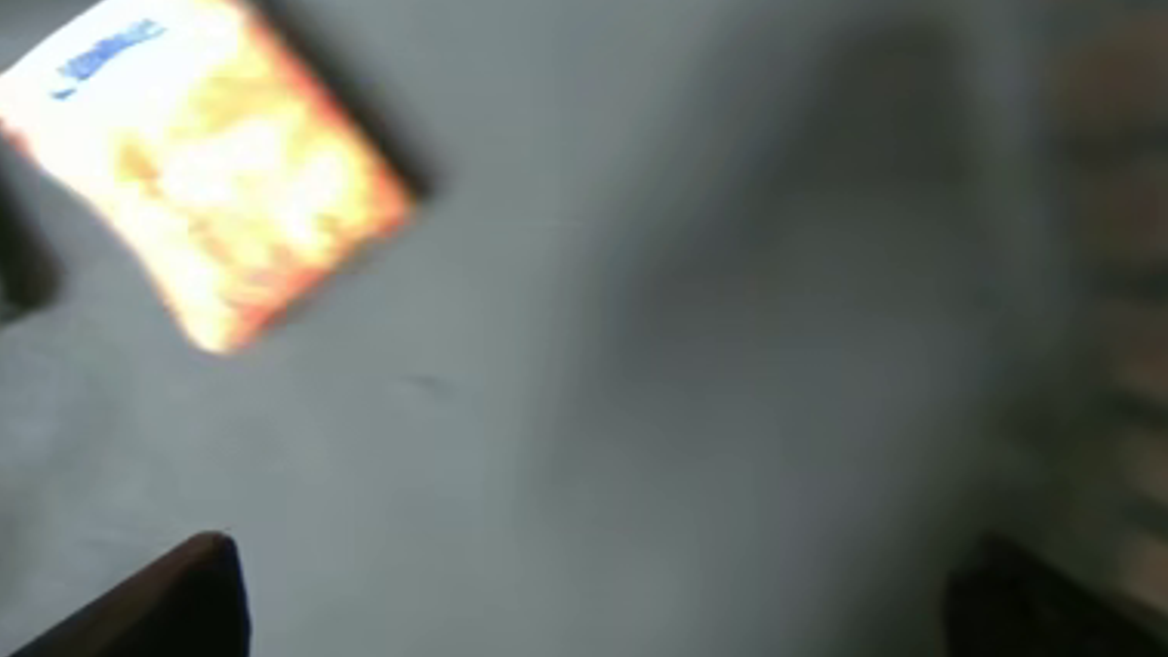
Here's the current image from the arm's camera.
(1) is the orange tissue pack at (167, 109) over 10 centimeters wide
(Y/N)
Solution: N
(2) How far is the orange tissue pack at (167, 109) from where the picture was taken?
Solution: 20.9 centimeters
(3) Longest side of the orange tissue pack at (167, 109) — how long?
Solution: 7.3 centimeters
